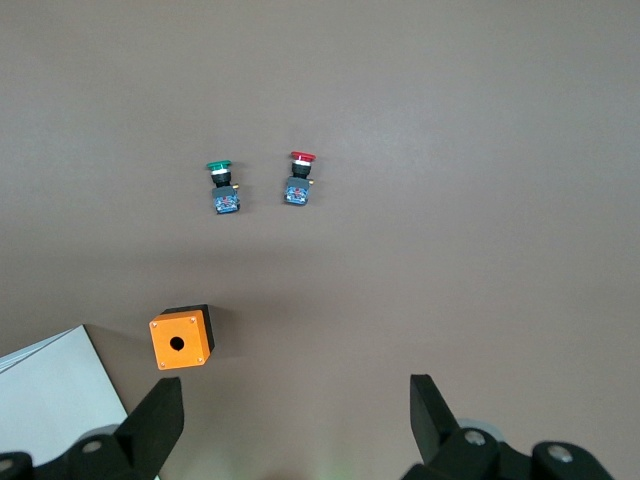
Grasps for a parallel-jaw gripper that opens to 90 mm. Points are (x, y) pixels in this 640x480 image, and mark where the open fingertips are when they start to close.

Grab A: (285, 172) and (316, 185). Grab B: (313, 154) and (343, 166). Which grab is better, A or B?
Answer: A

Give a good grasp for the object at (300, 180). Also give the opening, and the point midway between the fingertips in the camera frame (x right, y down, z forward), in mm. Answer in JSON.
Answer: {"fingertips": [[283, 175], [317, 181]], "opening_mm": 54, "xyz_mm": [-34, -98, 607]}

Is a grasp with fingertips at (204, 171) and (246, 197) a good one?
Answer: Yes

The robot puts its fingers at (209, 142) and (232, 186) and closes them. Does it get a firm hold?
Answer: No

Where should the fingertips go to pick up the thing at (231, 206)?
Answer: [[208, 189], [244, 183]]

